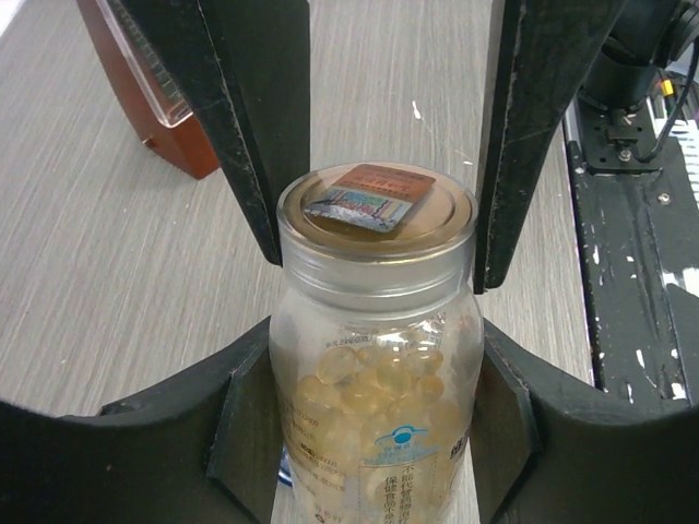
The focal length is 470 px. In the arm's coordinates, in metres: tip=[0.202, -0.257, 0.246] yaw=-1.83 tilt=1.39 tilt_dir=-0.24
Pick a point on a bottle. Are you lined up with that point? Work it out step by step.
Bottle: pixel (375, 344)
Spot straight below the gripper: (372, 321)
Error right in the image ≈ 0.007 m
Error up in the image ≈ -0.028 m
Image right, in the arm's axes = (cos(yaw), sin(yaw)) = (cos(-1.83), sin(-1.83)) = (-0.256, -0.967)
Image up, in the arm's axes = (-sin(yaw), cos(yaw)) = (0.967, -0.256)
Move = error right × image right + error up × image up = 0.007 × (-0.256, -0.967) + (-0.028) × (0.967, -0.256) = (-0.029, 0.000) m
Target = tip + move = (0.202, -0.257) + (-0.029, 0.000) = (0.173, -0.257) m
Distance to move = √((-0.029)² + 0.000²) = 0.029 m
Lined up (within 0.02 m)? 0.029 ≥ 0.02, so no
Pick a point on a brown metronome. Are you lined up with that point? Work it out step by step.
Brown metronome: pixel (156, 108)
Spot straight below the gripper: (372, 321)
Error right in the image ≈ -0.214 m
Error up in the image ≈ 0.271 m
Image right, in the arm's axes = (cos(yaw), sin(yaw)) = (cos(-1.83), sin(-1.83)) = (-0.256, -0.967)
Image up, in the arm's axes = (-sin(yaw), cos(yaw)) = (0.967, -0.256)
Move = error right × image right + error up × image up = -0.214 × (-0.256, -0.967) + 0.271 × (0.967, -0.256) = (0.317, 0.138) m
Target = tip + move = (0.202, -0.257) + (0.317, 0.138) = (0.519, -0.119) m
Distance to move = √(0.317² + 0.138²) = 0.346 m
Lined up (within 0.02 m)? 0.346 ≥ 0.02, so no
